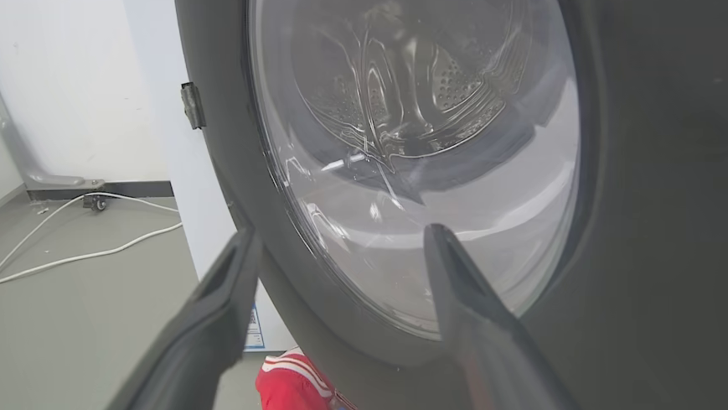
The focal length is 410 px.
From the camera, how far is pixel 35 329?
0.767 meters

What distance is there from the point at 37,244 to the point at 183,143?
2.722 ft

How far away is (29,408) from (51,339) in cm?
15.2

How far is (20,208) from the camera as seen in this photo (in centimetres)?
113.0

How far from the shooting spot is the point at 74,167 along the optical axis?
113.9 centimetres

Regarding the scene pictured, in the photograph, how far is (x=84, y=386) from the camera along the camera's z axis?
0.658 meters

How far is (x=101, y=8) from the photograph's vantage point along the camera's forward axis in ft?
3.016

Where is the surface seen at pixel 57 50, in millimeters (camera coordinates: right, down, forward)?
(-742, -373, 971)

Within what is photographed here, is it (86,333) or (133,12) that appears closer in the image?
(133,12)

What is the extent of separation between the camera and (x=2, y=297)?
33.18 inches

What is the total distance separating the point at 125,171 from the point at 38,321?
1.605 ft

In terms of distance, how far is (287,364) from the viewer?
478mm

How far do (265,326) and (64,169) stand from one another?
90.5 cm

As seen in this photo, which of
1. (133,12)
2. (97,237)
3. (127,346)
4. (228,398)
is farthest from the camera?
(97,237)

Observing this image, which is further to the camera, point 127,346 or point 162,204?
point 162,204

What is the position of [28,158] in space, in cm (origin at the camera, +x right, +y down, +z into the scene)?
(-93.4, -13.0, 111.2)

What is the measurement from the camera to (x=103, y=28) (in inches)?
37.13

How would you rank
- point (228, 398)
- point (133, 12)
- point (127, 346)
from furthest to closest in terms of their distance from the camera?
1. point (127, 346)
2. point (228, 398)
3. point (133, 12)

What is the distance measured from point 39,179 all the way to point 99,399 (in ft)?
2.596

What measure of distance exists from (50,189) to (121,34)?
51.3 centimetres

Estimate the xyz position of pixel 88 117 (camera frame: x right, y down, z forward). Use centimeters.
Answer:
(-72.4, -22.8, 106.3)

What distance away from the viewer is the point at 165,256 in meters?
0.956
